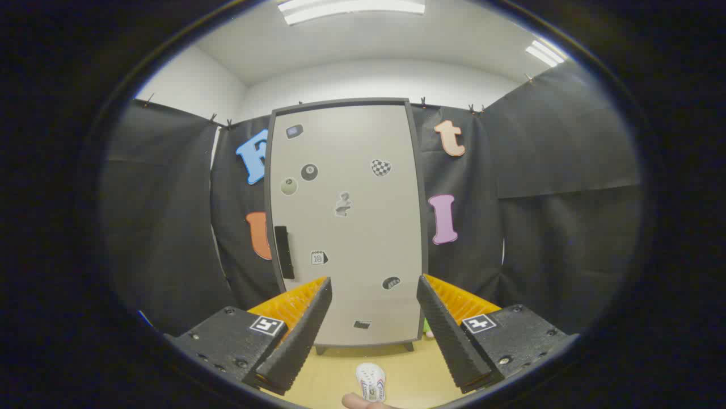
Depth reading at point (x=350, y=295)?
42.4 centimetres
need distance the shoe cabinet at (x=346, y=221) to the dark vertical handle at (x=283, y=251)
17.5 centimetres
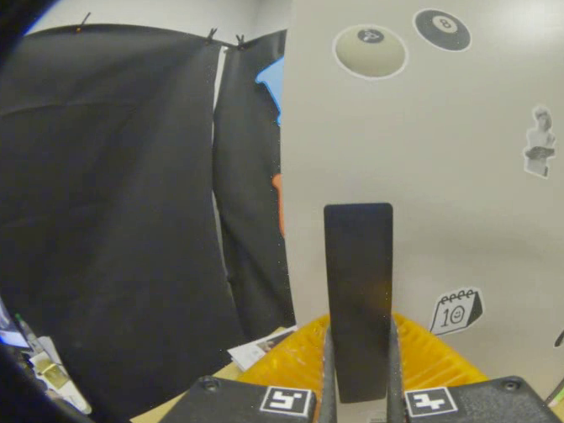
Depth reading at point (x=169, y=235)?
93.4 centimetres
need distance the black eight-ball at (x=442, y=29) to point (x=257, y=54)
110.2 centimetres
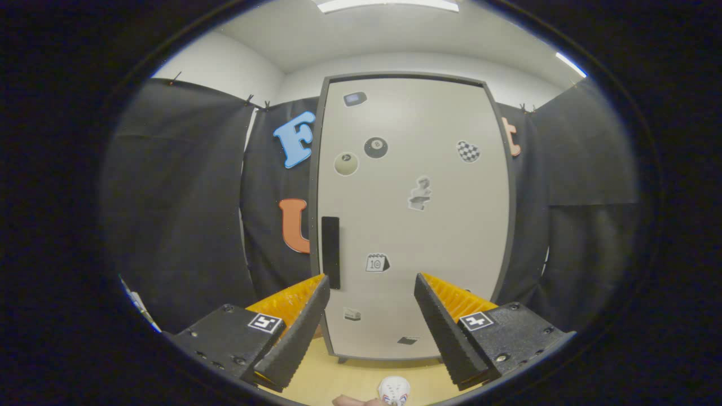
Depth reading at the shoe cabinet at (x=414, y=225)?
30.1 centimetres
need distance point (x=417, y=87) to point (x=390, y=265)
41.9 centimetres
